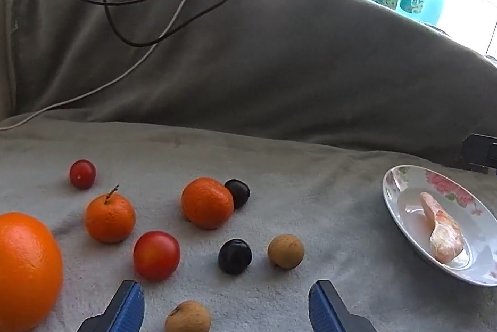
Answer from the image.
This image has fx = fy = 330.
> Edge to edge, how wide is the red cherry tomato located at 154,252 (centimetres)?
I'd say 3.1 centimetres.
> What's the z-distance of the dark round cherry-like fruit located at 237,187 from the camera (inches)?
Roughly 11.1 inches from the viewpoint.
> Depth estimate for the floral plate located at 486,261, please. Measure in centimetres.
The depth is 26.2 centimetres.
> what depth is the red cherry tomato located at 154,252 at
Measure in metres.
0.206 metres or so.
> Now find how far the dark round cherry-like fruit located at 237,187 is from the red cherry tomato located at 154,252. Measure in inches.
Best guess: 4.1 inches.
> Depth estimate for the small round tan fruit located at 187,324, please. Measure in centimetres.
Around 17.4 centimetres.
